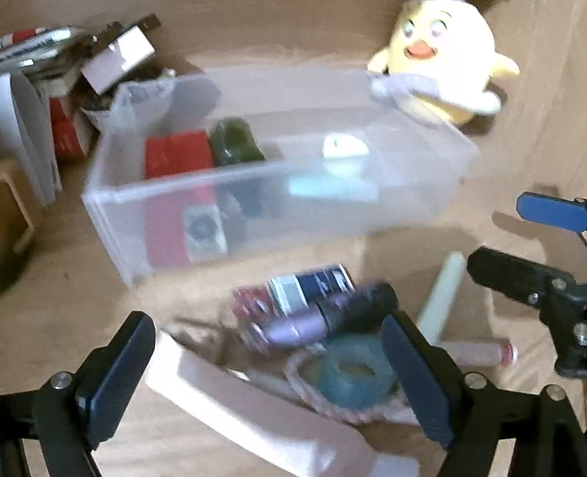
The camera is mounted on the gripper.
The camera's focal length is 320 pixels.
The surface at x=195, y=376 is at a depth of 145mm.
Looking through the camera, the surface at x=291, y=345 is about 158mm away.
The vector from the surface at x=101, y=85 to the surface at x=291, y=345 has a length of 288mm.
